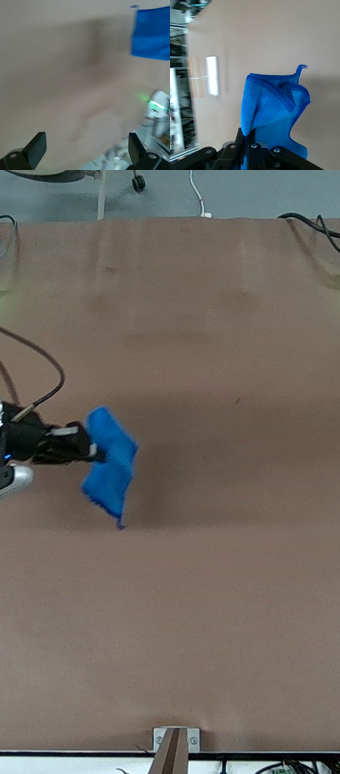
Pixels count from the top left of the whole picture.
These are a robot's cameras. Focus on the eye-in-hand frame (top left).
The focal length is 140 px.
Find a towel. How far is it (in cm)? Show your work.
Location: (156, 32)
Edges: (153, 59), (158, 8)
Span in pixels = √((158 − 153)² + (59 − 8)²) = 51 px
Real span ≈ 15.3 cm
Distance from the camera = focal length × real span ÷ span in pixels = 140 × 15.3 ÷ 51 = 42.0 cm
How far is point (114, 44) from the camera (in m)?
0.637
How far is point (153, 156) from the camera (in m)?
0.105
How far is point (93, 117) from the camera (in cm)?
73.1
